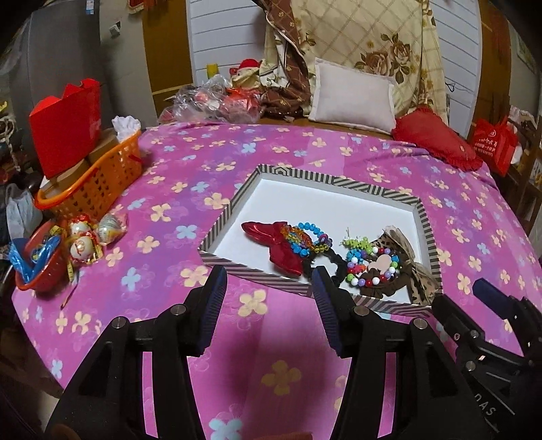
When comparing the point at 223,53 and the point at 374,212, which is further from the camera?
the point at 223,53

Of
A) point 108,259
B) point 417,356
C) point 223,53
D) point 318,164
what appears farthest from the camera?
point 223,53

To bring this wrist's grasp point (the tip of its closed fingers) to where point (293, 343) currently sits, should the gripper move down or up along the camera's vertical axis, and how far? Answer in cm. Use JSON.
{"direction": "down", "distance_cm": 10.0}

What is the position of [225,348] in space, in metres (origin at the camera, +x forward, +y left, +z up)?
(0.199, 0.048, -0.142)

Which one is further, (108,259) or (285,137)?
(285,137)

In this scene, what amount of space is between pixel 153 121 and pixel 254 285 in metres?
1.46

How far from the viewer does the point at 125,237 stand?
12.63 inches

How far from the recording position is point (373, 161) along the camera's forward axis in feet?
1.55

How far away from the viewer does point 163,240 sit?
0.32 m

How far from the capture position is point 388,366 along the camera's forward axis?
166mm

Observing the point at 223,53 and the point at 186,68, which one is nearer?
the point at 223,53

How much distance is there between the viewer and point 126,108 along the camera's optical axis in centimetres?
112.6

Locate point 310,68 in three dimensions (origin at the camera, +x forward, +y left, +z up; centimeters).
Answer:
(78.5, -20.0, 73.0)

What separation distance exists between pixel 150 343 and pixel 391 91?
3.908 ft

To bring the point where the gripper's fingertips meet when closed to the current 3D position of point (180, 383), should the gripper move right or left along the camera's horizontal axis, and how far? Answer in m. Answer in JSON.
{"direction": "left", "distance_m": 0.024}

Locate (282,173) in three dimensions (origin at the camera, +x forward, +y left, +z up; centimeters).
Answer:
(39.8, -2.8, 9.3)

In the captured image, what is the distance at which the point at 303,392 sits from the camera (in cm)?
16.0

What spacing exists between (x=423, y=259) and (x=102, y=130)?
76.6 cm

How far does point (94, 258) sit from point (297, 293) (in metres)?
0.35

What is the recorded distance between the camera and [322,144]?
545 mm

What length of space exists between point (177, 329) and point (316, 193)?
0.35 meters

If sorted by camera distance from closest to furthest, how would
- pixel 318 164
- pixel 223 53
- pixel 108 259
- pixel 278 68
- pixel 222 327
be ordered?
1. pixel 222 327
2. pixel 108 259
3. pixel 318 164
4. pixel 278 68
5. pixel 223 53

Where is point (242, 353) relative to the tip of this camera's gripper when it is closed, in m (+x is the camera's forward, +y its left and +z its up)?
(0.064, 0.028, -0.110)

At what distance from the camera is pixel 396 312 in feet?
0.68

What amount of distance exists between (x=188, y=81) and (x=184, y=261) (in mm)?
1187

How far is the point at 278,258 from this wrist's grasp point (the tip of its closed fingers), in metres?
0.11

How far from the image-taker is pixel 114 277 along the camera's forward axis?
0.851 ft
